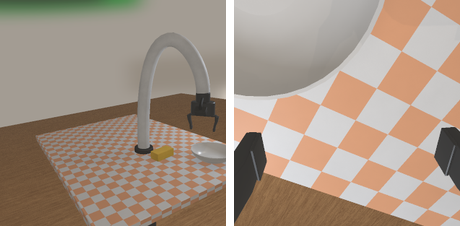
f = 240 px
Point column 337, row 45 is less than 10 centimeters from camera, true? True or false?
false

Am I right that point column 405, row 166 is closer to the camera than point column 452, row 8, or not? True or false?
false

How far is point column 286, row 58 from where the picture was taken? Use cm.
about 17.8 centimeters

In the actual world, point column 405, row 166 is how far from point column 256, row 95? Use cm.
about 18.3 centimeters

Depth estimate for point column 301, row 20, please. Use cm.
about 17.6 centimeters

